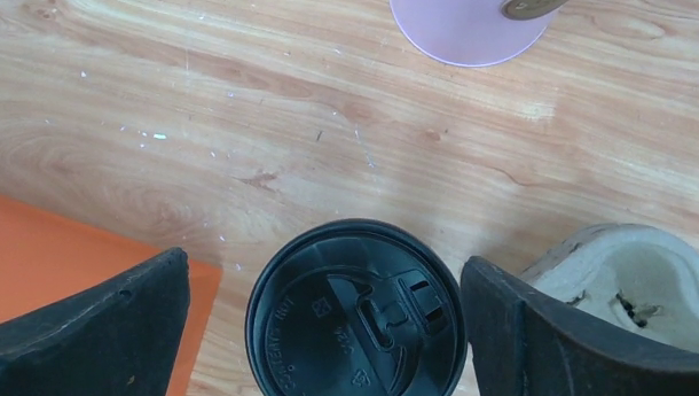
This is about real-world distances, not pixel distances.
Pixel 680,363 and pixel 575,152 are 25.9 cm apart.
From the look of it, pixel 31,149 is 32.8 cm from the camera.
Pixel 329,41 appears at a camera distance of 31.9 cm.
Looking through the camera, pixel 224,320 is about 31.0 cm away.
From the lens, pixel 575,152 is about 30.2 cm away.
In terms of distance to the camera, between pixel 680,363 and pixel 625,116 the larger belongs to pixel 625,116.
The distance of pixel 625,116 from pixel 31,149 is about 38.5 cm.
Pixel 618,219 sits 29.8 cm from the camera.
